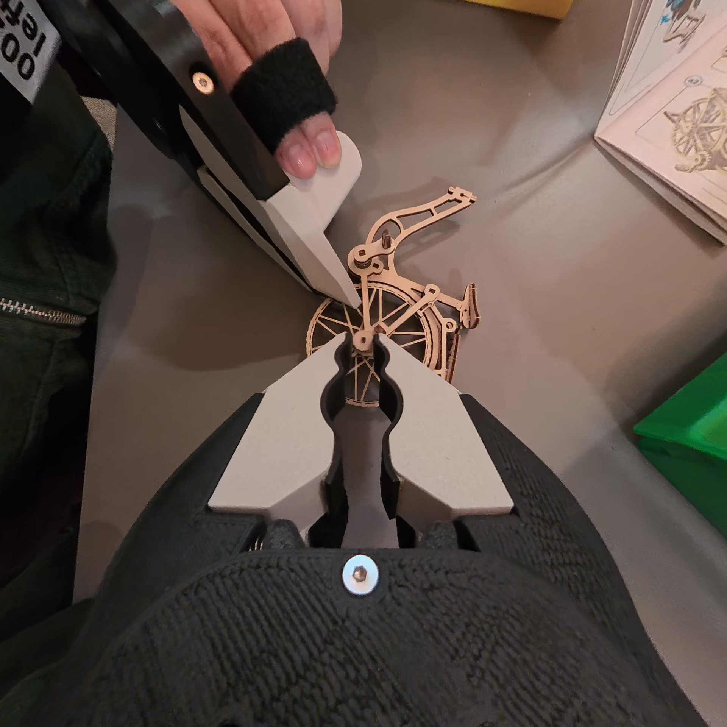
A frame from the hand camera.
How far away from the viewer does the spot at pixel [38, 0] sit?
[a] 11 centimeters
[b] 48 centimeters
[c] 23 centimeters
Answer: [a]
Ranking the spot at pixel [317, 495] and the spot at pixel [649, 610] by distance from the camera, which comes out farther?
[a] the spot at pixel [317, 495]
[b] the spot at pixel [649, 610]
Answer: [b]
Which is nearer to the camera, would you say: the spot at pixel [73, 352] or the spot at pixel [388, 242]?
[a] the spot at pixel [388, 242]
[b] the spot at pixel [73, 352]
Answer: [a]
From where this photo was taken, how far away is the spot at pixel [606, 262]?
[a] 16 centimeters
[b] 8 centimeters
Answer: [a]
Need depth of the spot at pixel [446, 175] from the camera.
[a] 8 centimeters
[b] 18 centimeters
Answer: [b]
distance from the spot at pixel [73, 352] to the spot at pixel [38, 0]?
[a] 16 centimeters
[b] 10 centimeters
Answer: [a]
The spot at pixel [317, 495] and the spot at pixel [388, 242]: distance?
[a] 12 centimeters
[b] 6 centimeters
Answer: [a]
